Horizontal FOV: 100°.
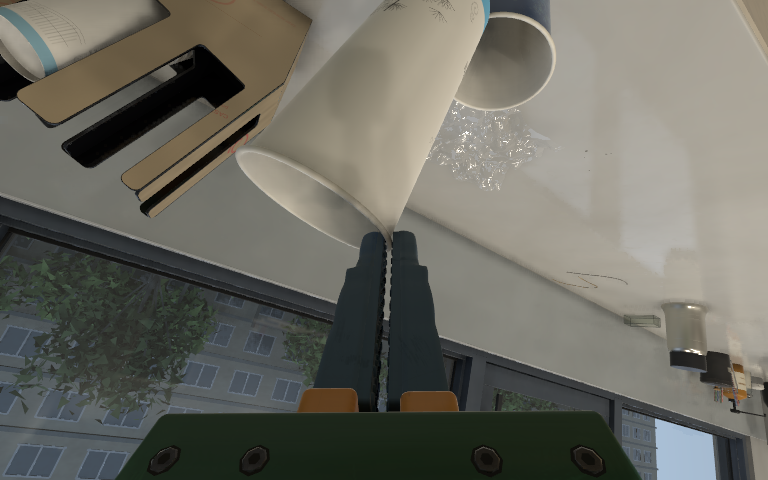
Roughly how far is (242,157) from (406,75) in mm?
90

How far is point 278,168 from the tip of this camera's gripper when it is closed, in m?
0.085

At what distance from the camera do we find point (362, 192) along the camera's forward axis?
139 mm

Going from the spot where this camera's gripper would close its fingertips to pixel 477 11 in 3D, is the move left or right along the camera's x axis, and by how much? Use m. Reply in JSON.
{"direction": "right", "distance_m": 0.051}

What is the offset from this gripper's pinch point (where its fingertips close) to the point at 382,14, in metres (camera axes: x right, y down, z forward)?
(-0.004, -0.121, 0.002)

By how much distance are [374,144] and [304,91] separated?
46 millimetres

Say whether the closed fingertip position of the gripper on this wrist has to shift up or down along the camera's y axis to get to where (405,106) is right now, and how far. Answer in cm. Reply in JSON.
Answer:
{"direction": "up", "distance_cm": 6.6}

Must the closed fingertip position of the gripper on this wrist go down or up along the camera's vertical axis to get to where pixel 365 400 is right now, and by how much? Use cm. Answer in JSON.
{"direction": "down", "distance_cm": 3.3}

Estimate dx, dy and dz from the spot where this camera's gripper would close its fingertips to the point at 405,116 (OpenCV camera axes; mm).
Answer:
(7, -62, -14)

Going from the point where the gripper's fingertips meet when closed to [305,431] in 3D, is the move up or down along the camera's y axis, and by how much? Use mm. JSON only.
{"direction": "down", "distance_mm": 30}

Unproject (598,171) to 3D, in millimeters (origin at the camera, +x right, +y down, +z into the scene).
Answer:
(383, -122, 581)

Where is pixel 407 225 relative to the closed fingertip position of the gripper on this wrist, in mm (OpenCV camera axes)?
(61, -43, 717)

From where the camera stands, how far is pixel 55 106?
29.2 cm

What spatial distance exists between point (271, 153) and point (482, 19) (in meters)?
0.158

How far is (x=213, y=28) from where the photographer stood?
0.374 meters

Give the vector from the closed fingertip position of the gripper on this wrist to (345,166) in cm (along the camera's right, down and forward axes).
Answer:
(-1.9, -3.4, -3.2)

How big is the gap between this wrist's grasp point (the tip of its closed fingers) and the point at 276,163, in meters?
0.086

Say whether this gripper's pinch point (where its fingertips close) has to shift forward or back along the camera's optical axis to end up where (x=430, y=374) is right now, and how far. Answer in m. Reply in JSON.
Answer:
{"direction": "back", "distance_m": 0.089}

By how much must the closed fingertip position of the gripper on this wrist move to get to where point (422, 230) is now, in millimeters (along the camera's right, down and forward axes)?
(105, -30, 740)

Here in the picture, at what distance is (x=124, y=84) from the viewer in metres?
0.321
